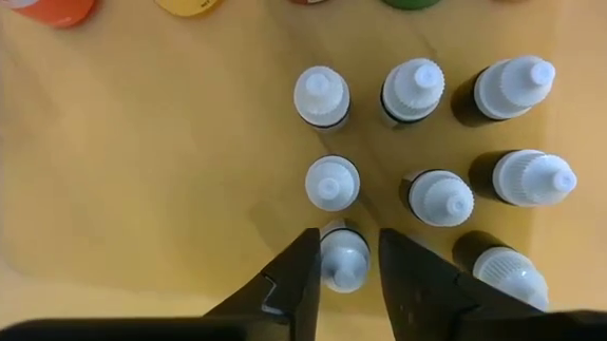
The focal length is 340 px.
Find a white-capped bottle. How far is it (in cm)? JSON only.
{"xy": [342, 257], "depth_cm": 10.1}
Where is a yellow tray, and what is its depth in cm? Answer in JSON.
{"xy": [146, 158], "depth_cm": 14.9}
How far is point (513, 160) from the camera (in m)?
0.105
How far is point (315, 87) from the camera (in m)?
0.099
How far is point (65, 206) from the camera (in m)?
0.154
